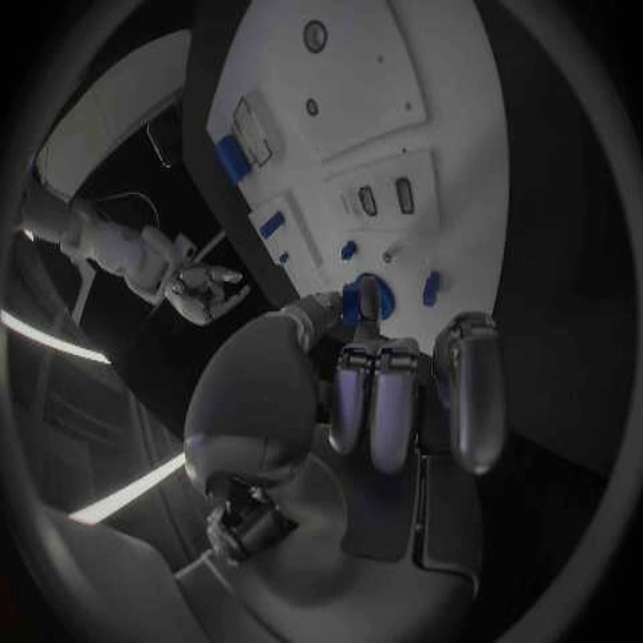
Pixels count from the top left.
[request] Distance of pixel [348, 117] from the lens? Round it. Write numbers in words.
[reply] Ten centimetres.
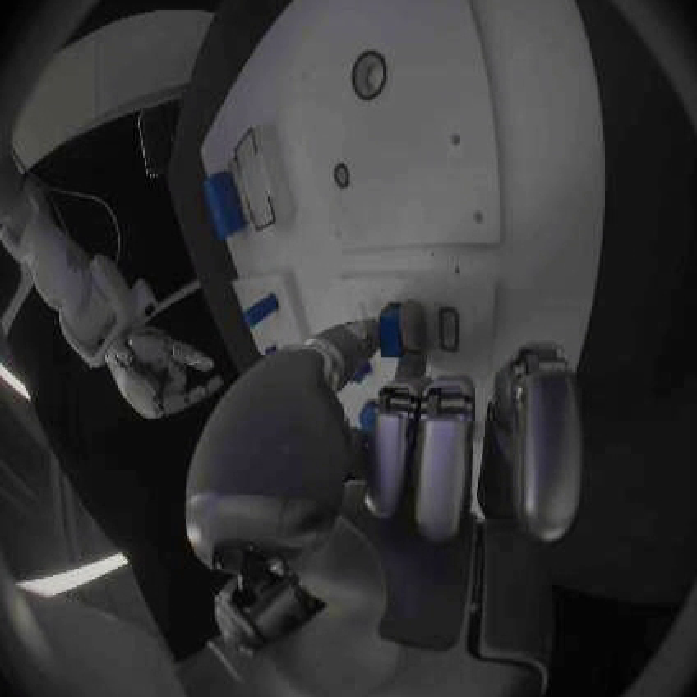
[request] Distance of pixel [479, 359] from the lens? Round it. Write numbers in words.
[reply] Twelve centimetres.
